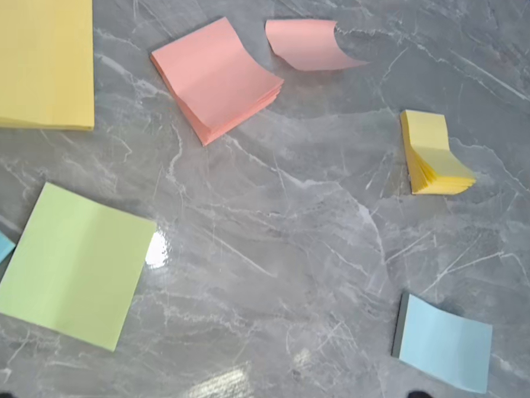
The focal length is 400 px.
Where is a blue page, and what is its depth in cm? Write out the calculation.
Pixel: (441, 344)
Opposite edges: (397, 326), (488, 361)
Size in pixels = √((488 − 397)² + (361 − 326)²) = 97 px
Physical size ≈ 7.9 cm
Distance = focal length × physical size / size in pixels = 400 × 7.9 / 97 = 32.6 cm
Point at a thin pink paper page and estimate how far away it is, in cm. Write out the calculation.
Pixel: (212, 75)
Opposite edges: (182, 37), (251, 113)
Size in pixels = √((251 − 182)² + (113 − 37)²) = 103 px
Physical size ≈ 7.8 cm
Distance = focal length × physical size / size in pixels = 400 × 7.8 / 103 = 30.3 cm
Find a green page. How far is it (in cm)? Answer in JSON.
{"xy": [74, 270], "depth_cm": 24.7}
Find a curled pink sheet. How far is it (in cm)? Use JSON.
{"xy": [303, 40], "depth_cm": 36.2}
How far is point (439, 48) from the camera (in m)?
0.44
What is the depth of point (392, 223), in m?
0.36
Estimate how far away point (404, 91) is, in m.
0.41
